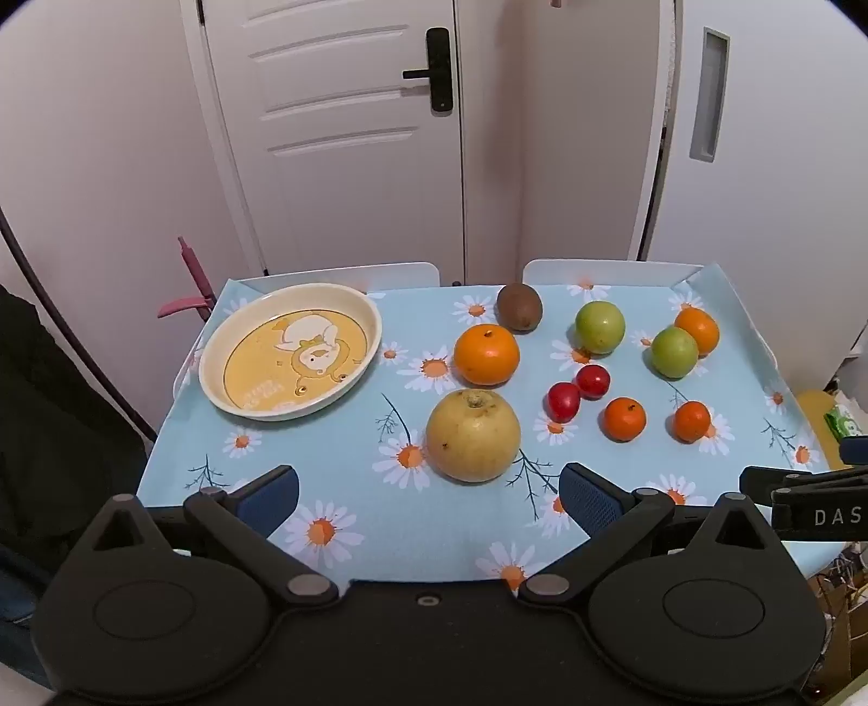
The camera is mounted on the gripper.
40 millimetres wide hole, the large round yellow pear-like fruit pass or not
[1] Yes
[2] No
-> [2] No
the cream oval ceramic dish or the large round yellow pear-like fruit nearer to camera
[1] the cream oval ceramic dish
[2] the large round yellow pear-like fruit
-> [2] the large round yellow pear-like fruit
